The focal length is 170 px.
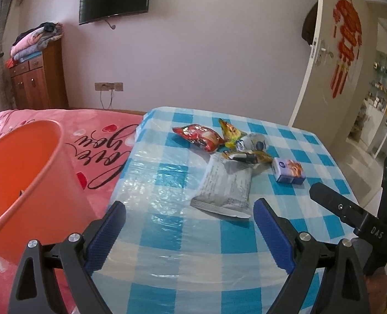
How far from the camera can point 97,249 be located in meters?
0.07

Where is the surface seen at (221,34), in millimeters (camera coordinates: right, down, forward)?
(234, -987, 1094)

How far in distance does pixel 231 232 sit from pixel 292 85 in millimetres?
1559

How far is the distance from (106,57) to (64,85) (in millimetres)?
699

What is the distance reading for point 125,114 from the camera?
685 mm

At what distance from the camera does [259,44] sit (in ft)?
3.61

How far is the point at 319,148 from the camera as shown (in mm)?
465

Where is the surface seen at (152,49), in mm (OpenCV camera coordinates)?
(-351, -932, 1223)

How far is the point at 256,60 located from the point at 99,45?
1472 millimetres

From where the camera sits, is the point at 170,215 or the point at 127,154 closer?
the point at 170,215

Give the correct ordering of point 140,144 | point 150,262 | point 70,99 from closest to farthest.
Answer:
point 150,262
point 140,144
point 70,99

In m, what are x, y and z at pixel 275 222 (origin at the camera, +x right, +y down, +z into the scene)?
(0.048, 0.038, 0.085)

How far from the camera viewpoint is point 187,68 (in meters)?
1.32

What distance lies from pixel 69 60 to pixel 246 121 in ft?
6.33

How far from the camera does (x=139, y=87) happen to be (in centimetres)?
146.5

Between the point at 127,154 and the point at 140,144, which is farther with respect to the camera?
the point at 127,154

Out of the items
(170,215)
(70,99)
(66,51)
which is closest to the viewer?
(170,215)

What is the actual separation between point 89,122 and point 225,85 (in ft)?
3.83

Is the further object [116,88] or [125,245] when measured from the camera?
[116,88]

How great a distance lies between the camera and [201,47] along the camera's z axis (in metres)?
1.18

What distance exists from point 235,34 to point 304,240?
4.833 feet

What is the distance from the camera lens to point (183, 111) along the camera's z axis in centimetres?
51.2

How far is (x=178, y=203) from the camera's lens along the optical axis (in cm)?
26.8
